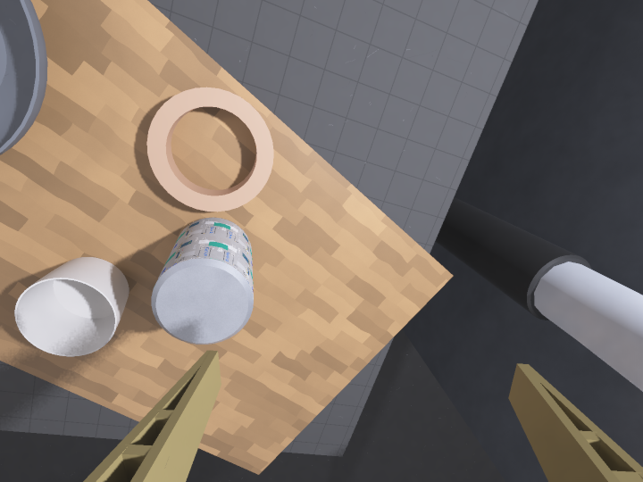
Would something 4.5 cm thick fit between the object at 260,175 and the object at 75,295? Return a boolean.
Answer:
True
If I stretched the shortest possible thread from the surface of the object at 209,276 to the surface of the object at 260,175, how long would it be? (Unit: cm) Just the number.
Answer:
1.1
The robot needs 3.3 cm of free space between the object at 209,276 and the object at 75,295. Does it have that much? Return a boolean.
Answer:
True
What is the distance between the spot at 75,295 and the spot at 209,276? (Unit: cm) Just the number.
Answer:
18.8
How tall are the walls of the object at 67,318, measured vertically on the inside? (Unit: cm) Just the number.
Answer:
5.3
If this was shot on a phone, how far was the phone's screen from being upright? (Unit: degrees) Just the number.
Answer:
67
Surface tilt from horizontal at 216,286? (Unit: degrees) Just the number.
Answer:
0
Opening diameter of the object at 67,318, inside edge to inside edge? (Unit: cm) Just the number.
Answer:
7.5
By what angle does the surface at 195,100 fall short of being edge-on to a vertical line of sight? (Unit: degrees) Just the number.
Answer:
90
